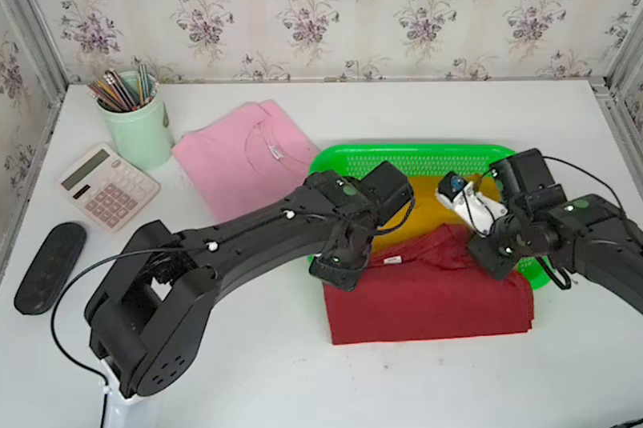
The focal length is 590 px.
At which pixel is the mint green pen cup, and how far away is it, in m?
(142, 137), 1.046 m
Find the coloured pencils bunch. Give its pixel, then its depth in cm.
(113, 93), 102.5 cm
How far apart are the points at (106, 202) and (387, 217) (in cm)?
54.4
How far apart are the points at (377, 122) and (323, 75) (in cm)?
18.6
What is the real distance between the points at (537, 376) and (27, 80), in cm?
106.0
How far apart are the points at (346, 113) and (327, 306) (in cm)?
46.4
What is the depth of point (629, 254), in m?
0.56
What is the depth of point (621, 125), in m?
1.19
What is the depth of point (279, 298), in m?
0.92
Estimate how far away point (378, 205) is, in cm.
70.5
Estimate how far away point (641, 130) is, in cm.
120.6
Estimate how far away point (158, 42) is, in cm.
119.5
